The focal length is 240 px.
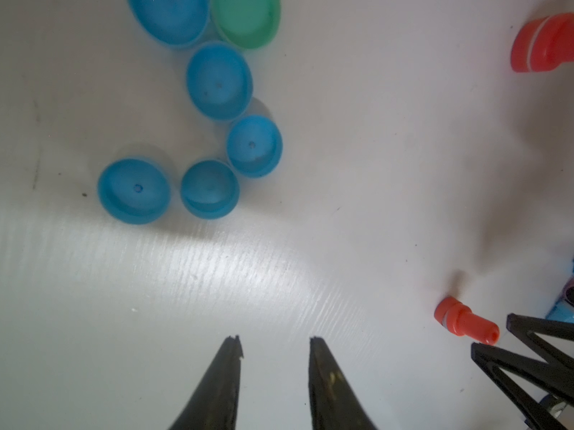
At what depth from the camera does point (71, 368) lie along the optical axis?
0.117 metres

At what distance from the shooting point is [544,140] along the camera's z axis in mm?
195

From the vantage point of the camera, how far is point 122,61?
0.273 ft

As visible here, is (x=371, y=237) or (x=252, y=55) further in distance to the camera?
(x=371, y=237)

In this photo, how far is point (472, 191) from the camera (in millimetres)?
185

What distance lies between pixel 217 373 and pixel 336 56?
12.8 centimetres

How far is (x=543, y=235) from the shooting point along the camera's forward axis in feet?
0.827

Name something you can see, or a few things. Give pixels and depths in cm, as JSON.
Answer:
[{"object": "green cap", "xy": [248, 22], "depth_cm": 9.1}]

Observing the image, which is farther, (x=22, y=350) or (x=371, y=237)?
(x=371, y=237)

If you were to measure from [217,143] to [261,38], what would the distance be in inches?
1.69

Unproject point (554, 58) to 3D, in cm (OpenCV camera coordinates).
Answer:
(14.7, -8.1, 14.0)

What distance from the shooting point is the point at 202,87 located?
94mm

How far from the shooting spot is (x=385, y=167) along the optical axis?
0.146 metres

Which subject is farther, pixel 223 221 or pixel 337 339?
pixel 337 339

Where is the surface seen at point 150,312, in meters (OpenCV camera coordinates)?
(-0.072, 0.048, 0.122)

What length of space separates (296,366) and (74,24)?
213 mm

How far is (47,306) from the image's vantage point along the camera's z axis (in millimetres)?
103

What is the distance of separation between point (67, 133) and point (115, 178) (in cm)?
2.1
